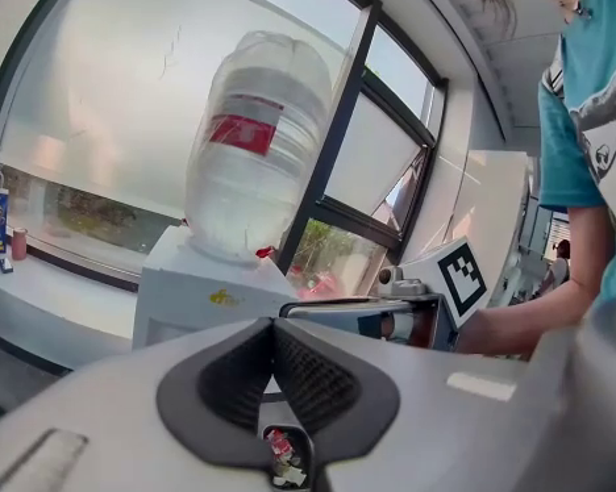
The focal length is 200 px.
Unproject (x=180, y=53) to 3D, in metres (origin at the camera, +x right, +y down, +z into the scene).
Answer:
(-0.519, -0.844, 0.514)

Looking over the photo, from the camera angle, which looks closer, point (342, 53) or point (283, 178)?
point (283, 178)

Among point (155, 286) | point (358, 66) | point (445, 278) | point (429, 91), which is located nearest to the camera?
point (445, 278)

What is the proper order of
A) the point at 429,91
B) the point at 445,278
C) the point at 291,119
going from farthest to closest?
the point at 429,91, the point at 291,119, the point at 445,278

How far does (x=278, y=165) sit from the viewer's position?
32.8cm

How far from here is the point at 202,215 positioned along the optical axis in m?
0.325

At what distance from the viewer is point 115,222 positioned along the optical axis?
0.656 metres

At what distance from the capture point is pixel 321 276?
1541 mm

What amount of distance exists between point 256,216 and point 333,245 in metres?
1.269

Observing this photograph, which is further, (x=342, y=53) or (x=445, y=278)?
(x=342, y=53)

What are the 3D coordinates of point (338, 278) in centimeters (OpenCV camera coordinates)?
(25.8, 26.8, 166.9)

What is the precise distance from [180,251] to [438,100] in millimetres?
2134

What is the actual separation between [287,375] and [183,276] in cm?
26.1

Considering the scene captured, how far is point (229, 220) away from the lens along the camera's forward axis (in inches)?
12.70

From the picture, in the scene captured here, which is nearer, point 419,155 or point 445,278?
point 445,278

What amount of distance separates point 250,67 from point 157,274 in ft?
1.292

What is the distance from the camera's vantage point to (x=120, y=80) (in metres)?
0.431

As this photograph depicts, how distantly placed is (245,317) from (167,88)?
3.109 ft

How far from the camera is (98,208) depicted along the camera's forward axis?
59.3 cm

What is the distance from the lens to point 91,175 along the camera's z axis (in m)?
0.508

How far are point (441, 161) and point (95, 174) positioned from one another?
2.126m

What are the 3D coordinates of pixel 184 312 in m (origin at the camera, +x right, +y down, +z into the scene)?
(-0.204, 0.119, 0.291)

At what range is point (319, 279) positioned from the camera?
153.9 centimetres
